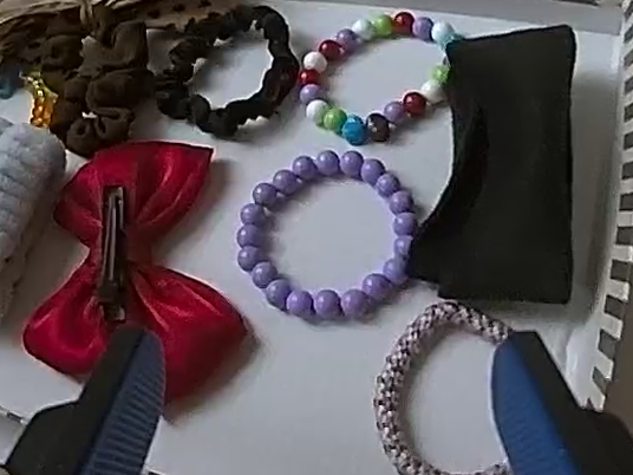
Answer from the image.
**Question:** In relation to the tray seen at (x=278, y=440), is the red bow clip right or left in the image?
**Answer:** left

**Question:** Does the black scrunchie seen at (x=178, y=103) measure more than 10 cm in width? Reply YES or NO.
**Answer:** NO

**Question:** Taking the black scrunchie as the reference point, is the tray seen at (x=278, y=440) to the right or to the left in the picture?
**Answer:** right

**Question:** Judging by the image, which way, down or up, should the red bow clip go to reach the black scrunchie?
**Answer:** up

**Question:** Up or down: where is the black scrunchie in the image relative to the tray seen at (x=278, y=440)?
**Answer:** up

